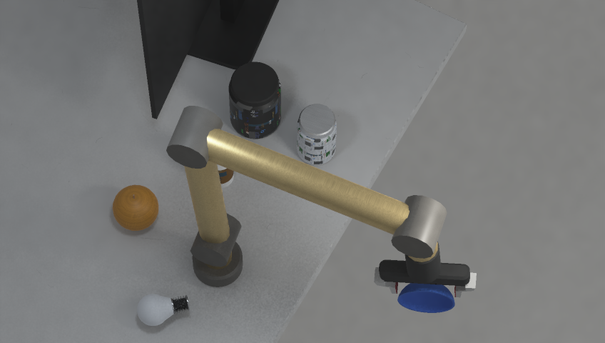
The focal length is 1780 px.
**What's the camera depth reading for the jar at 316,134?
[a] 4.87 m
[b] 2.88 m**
b

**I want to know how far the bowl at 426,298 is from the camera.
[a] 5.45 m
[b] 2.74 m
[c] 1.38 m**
b

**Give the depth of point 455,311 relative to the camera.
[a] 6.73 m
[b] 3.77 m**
b

